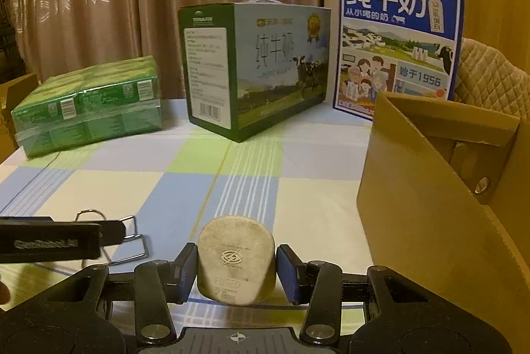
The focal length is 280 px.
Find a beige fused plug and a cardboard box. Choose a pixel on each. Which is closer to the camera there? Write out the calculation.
Beige fused plug: pixel (237, 249), depth ≈ 13.4 cm
Cardboard box: pixel (255, 62), depth ≈ 37.3 cm
Comparison: 13.4 < 37.3
Answer: beige fused plug
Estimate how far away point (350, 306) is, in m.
0.181
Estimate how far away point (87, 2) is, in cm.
113.4
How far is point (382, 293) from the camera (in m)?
0.069
